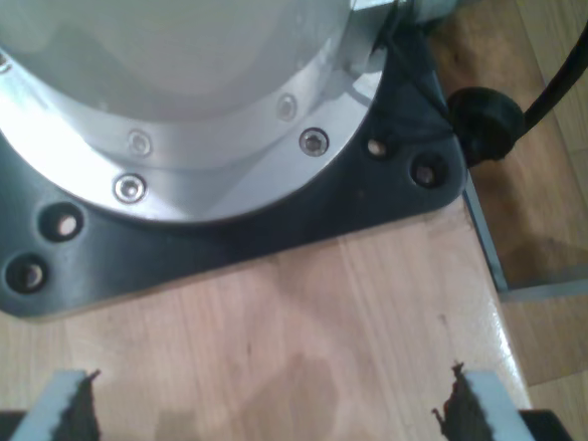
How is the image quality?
Slightly soft and grainy
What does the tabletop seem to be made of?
Light-coloured wood
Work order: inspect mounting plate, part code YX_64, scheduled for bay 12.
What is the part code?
The part code is YX_64.
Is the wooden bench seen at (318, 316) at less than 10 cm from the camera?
Nope
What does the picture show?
A round silver metal base is bolted to a dark plate on a wooden surface, with a black cable at the right and gripper fingers at the bottom edge.
